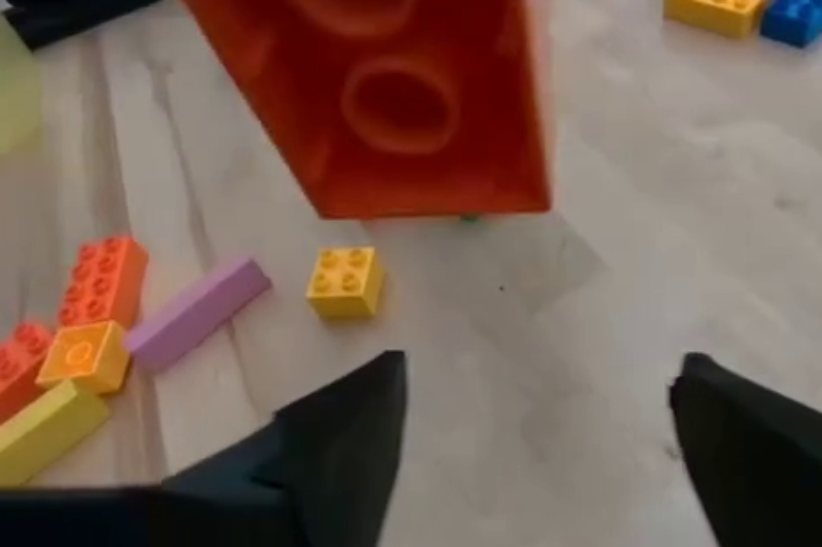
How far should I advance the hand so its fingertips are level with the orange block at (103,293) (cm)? 20.3 centimetres or so.
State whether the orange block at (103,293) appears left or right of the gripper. Going by the photo, left.
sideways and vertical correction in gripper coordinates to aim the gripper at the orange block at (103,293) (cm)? Shift 22.9 centimetres left and 6.8 centimetres down.
